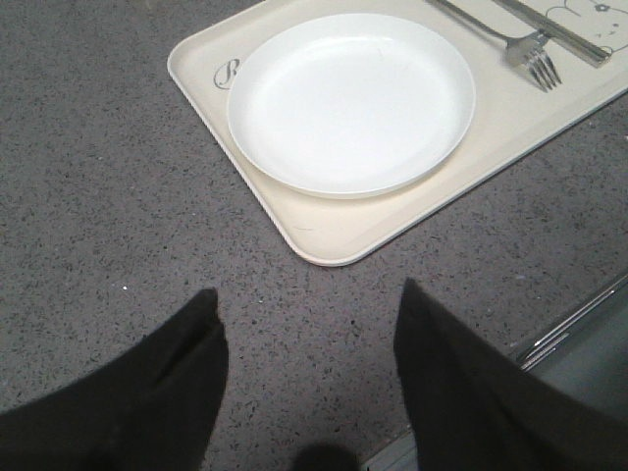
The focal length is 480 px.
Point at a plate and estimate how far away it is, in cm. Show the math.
Location: (349, 103)
Opposite edges: (228, 105), (474, 105)
Size in the image = 474 - 228 = 246 px
Actual size: about 18.2 cm
Depth = focal length * actual size / size in the image = 480 * 18.2 / 246 = 35.5 cm
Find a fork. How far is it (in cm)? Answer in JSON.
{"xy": [524, 51], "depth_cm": 36.8}
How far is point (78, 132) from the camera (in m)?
0.40
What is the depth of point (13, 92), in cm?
43.7
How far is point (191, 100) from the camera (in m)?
0.39
